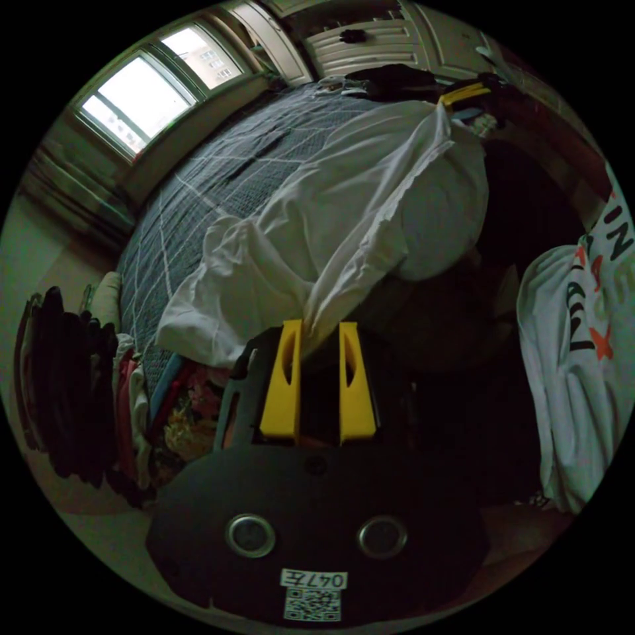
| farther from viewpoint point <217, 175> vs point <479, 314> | Point <479, 314> |
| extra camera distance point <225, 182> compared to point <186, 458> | 20.5cm |
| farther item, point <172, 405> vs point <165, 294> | Point <165, 294> |
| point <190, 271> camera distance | 36.8cm |
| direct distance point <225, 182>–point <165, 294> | 44.4cm |
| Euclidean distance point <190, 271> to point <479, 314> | 105.2cm |
